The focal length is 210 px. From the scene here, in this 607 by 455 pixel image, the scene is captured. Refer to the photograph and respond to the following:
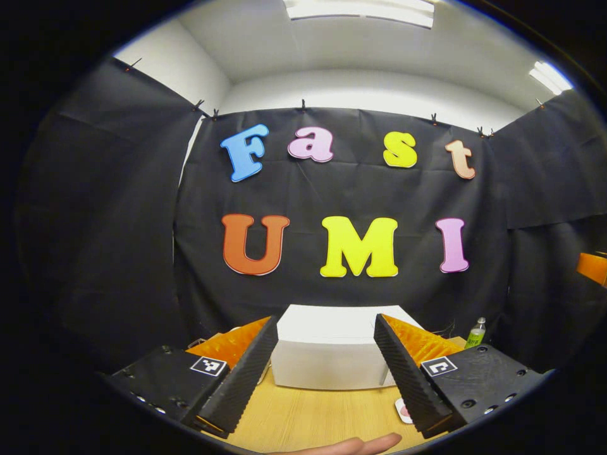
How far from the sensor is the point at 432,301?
74.1 cm

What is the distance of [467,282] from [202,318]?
1321 mm

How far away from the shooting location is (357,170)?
2.928ft

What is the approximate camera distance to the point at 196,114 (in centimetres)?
86.9

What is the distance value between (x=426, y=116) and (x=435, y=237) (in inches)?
35.01

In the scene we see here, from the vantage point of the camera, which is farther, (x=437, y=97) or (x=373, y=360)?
(x=437, y=97)

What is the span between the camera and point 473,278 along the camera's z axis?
2.302ft

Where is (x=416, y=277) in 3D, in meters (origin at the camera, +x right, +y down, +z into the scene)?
(0.490, 0.252, 0.757)

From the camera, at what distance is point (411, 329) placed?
4.18 inches

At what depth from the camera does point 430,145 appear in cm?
87.4

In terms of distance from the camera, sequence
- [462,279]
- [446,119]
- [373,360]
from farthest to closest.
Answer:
[446,119] → [462,279] → [373,360]

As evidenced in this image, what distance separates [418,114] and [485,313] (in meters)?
1.389

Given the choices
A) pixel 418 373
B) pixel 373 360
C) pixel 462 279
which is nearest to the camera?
pixel 418 373

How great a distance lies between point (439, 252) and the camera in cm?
75.7

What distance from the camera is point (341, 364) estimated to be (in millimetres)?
367

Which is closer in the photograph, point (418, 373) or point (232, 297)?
point (418, 373)

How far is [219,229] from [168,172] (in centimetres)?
41.6

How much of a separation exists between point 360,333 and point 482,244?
836 mm

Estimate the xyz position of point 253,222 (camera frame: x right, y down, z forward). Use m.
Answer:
(-0.222, -0.027, 0.880)

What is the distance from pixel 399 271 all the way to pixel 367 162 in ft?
1.966

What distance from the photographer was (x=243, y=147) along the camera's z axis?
0.935m

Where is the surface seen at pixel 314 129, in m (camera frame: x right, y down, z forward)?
(0.042, -0.575, 0.929)

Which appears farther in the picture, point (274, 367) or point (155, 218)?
point (155, 218)
